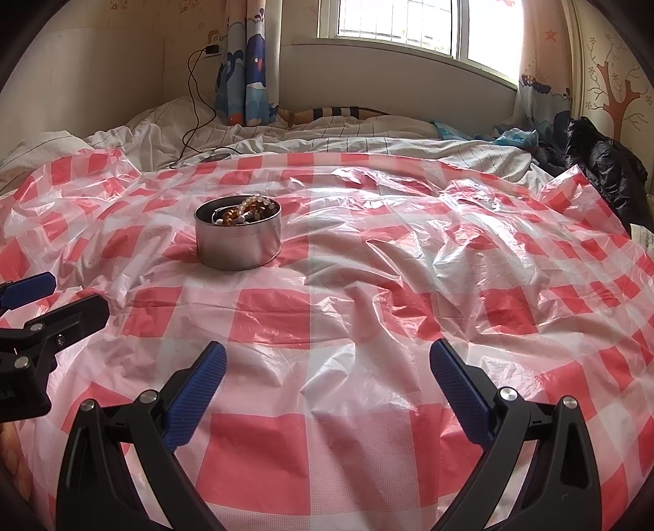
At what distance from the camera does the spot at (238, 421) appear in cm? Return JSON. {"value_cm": 11.8}
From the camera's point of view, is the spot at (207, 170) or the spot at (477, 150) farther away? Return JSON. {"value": "spot at (477, 150)"}
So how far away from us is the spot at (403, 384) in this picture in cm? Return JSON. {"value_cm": 13.4}
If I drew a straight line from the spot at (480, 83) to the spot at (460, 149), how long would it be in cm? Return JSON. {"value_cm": 62.1}
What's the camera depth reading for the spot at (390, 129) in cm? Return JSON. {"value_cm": 78.9}
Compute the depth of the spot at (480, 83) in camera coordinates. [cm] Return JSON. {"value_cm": 76.2}
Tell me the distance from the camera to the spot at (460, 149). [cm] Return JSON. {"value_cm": 62.3}
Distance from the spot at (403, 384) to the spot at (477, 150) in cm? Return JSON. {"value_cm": 79.7}
